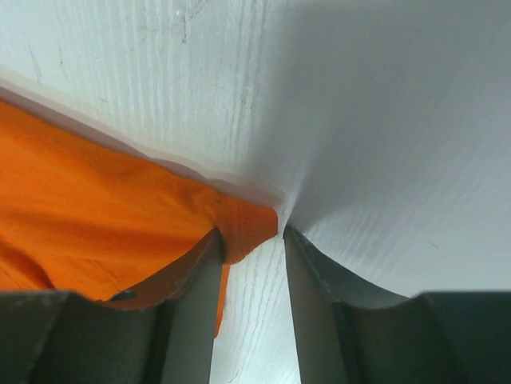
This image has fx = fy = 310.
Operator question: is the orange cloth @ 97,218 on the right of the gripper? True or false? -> False
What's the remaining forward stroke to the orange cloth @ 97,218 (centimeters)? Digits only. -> 1.8
